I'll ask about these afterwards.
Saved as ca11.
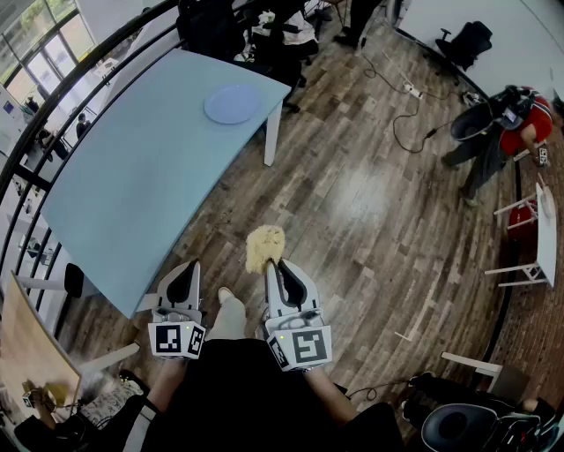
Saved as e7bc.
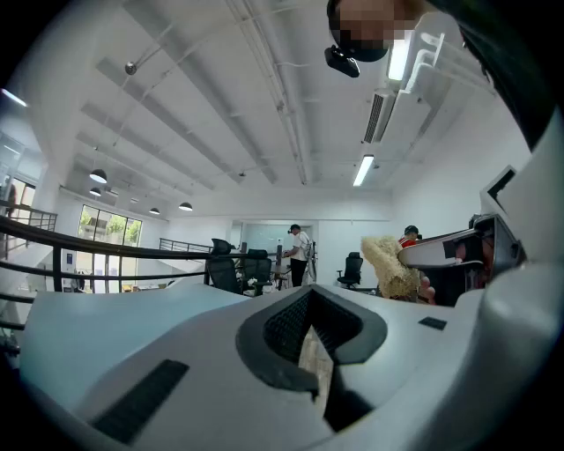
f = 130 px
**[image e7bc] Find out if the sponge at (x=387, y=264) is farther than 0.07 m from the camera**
Yes.

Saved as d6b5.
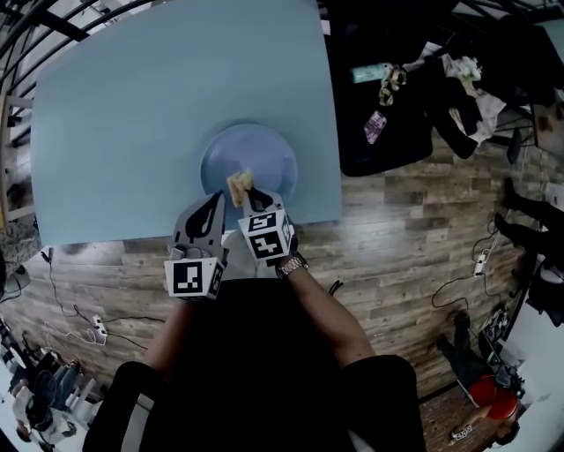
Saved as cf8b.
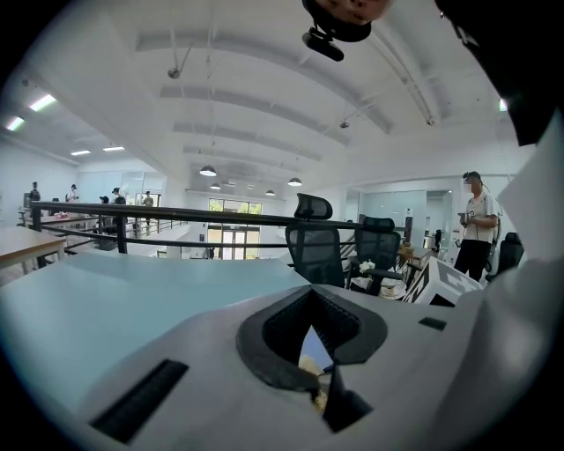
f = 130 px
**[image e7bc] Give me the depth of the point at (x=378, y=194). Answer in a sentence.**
Along the camera's viewing axis, the point at (x=378, y=194) is 3.76 m out.

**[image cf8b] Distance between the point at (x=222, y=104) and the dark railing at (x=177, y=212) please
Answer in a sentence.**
Between the point at (x=222, y=104) and the dark railing at (x=177, y=212), the distance is 3.45 m.

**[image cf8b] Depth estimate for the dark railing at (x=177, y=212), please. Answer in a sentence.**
Measured from the camera, the dark railing at (x=177, y=212) is 0.74 m away.

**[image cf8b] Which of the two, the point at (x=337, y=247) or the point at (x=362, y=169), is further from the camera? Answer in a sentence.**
Ranking the point at (x=337, y=247) and the point at (x=362, y=169) by depth, the farther comes out as the point at (x=362, y=169).

